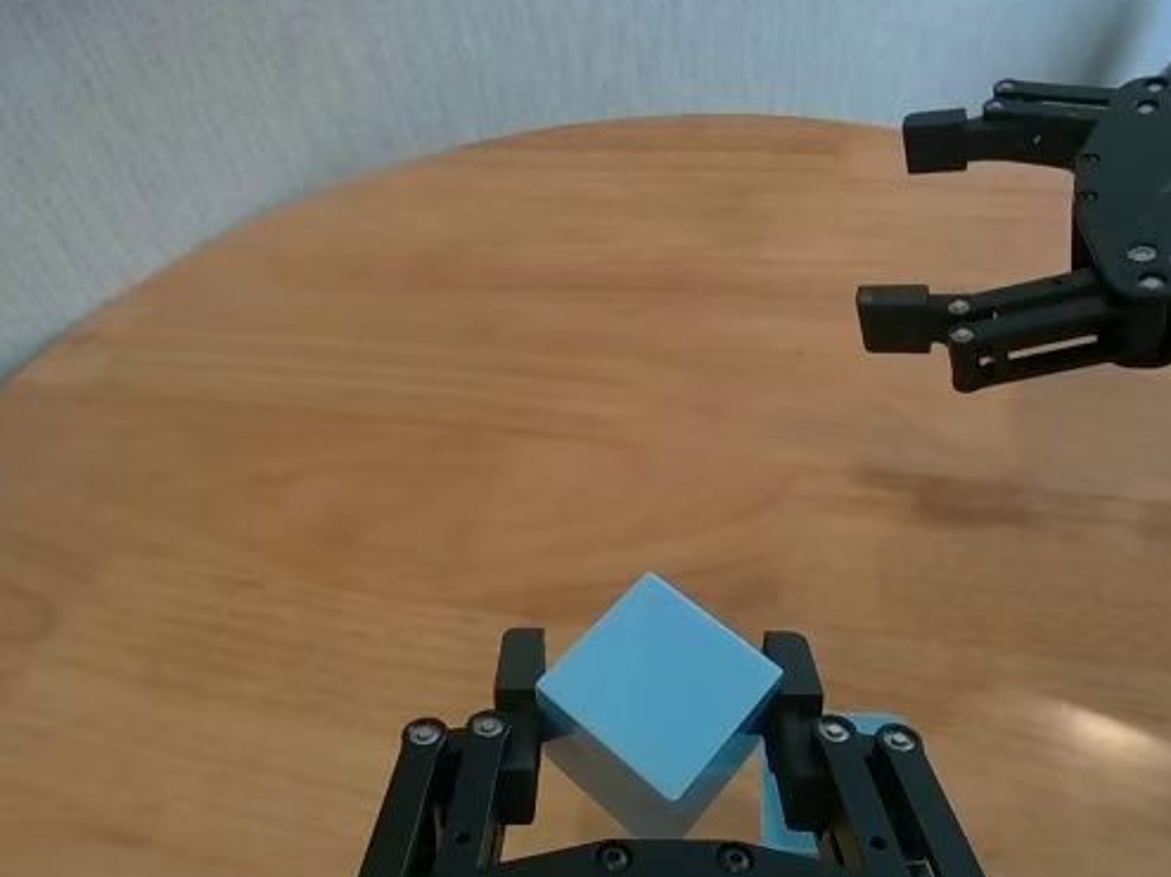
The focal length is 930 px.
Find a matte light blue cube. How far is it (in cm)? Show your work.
Location: (650, 702)
Edges: (586, 789), (721, 624)
Apparent size = sqrt((721 - 586)^2 + (789 - 624)^2) = 213 px
Actual size ≈ 3.9 cm
Depth = focal length * actual size / apparent size = 930 * 3.9 / 213 = 17.0 cm
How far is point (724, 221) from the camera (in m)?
0.42
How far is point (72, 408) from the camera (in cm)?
39.6
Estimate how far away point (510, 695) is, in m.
0.16
